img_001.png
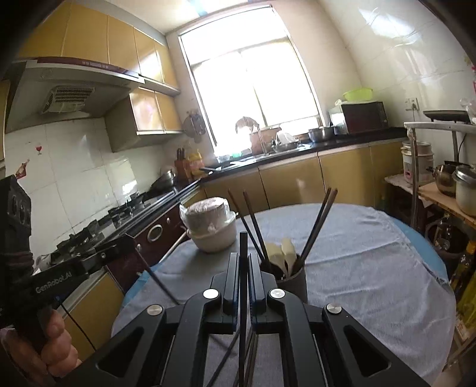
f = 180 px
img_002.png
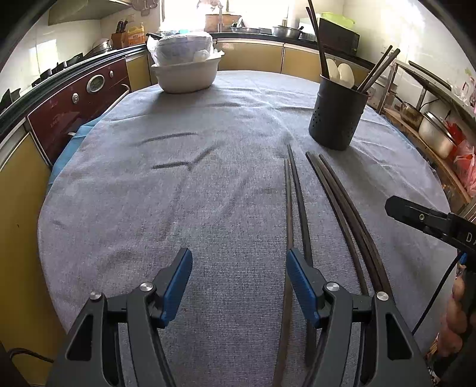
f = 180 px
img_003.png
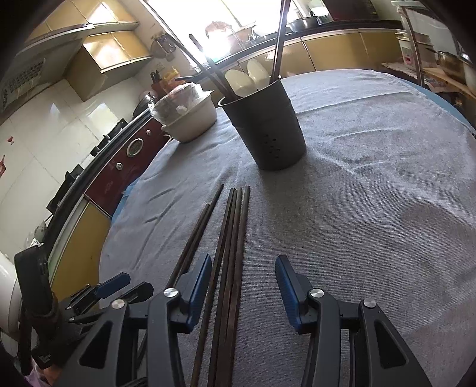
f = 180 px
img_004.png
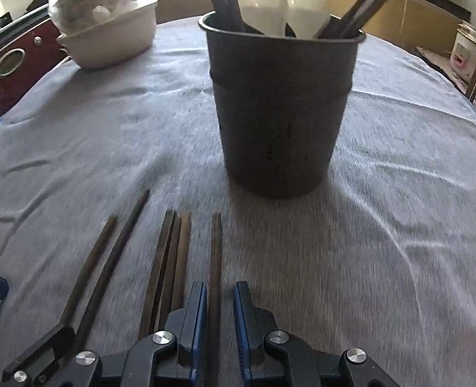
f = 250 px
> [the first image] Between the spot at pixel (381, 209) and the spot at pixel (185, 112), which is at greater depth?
The spot at pixel (185, 112)
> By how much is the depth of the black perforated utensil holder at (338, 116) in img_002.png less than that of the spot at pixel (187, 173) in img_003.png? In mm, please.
151 millimeters
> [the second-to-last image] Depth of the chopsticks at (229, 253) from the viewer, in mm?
About 182 millimeters
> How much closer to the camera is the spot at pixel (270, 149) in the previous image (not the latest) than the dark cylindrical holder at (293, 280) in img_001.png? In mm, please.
59 millimeters
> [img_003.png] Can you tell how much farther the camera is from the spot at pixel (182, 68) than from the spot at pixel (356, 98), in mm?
About 1027 millimeters
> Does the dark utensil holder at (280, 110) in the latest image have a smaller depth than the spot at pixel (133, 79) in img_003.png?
Yes
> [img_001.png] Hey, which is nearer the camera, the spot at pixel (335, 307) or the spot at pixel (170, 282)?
The spot at pixel (335, 307)
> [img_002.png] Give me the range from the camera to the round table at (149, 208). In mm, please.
About 168 millimeters
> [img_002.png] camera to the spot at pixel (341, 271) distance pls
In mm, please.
About 135 millimeters
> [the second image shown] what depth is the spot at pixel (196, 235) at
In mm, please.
About 154 millimeters
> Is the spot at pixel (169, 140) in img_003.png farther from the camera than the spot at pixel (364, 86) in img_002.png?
Yes
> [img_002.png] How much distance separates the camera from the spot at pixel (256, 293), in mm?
About 127 millimeters
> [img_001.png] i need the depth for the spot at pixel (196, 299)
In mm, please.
About 75 millimeters
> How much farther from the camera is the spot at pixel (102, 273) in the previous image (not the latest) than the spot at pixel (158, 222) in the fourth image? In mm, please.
158 millimeters
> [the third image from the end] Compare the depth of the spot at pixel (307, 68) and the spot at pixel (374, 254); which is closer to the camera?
The spot at pixel (374, 254)
